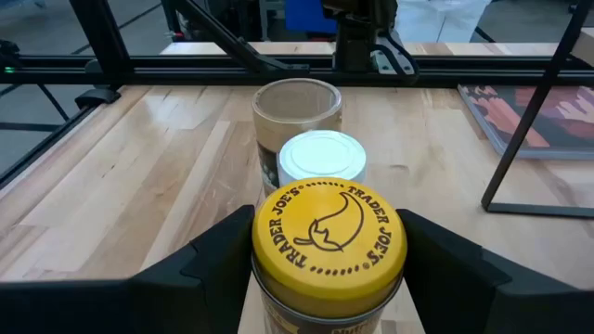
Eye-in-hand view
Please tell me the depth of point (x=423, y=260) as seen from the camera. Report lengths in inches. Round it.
3in.
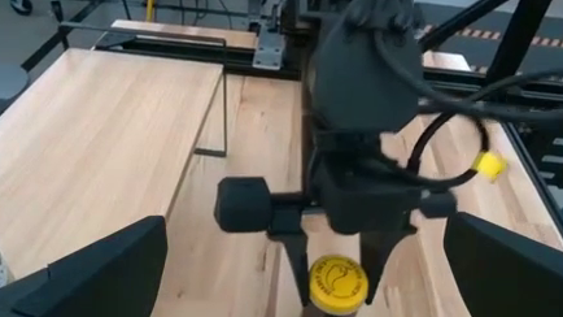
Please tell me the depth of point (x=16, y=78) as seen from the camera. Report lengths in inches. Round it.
78in.
